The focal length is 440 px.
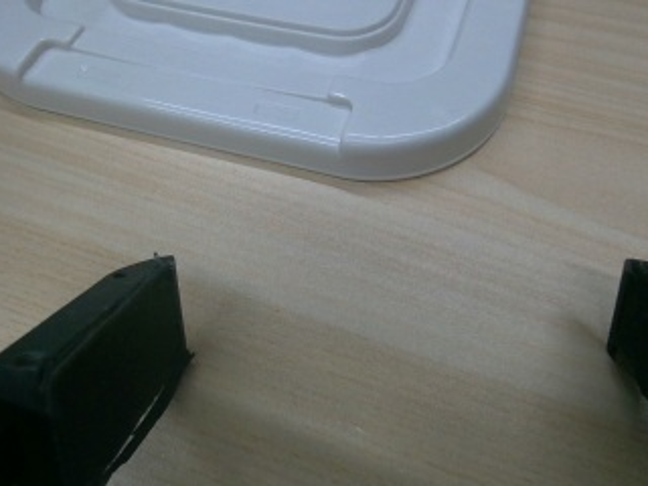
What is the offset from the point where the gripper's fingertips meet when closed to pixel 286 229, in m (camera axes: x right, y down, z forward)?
(-0.026, -0.010, 0.000)

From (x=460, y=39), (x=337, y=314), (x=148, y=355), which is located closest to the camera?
(x=148, y=355)

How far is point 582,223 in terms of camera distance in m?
0.107

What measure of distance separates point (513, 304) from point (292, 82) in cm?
8.2

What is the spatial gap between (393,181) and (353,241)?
0.068 ft

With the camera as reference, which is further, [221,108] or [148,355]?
[221,108]

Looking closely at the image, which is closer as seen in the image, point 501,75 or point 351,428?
point 351,428

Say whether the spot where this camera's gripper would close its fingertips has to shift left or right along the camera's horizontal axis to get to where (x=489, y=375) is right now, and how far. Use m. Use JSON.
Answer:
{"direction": "right", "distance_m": 0.018}

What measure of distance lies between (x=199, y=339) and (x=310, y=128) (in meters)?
0.057

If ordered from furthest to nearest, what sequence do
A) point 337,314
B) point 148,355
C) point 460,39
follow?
point 460,39 > point 337,314 > point 148,355

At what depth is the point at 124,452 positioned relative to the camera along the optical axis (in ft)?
0.274

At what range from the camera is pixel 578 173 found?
0.372 feet

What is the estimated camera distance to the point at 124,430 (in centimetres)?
6.8

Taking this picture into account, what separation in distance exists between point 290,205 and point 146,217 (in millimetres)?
37

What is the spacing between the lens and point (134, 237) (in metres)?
0.114

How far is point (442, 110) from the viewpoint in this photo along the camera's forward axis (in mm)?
110

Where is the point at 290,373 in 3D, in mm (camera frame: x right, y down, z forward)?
(-7, 28, 96)

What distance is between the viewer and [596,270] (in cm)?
10.1

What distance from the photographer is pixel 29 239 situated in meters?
0.116

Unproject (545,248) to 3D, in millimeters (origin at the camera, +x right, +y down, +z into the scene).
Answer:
(55, 1, 104)

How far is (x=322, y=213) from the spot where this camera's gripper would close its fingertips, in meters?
0.022

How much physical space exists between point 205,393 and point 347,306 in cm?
3.6

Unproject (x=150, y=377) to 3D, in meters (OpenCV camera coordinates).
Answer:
(-0.028, 0.022, 0.074)

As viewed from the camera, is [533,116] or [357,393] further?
[533,116]

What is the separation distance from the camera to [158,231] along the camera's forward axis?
4.50 inches

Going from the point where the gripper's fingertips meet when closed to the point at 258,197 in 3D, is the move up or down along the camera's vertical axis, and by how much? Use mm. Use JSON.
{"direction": "up", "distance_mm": 18}

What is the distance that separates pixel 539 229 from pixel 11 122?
0.498 ft
